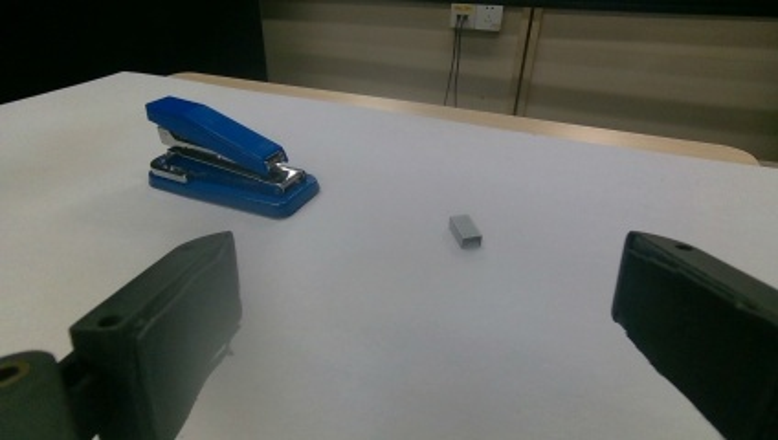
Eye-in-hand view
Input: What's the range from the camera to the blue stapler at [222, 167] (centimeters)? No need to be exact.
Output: 28 centimeters
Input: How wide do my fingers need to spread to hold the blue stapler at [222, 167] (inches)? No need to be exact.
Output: 2 inches
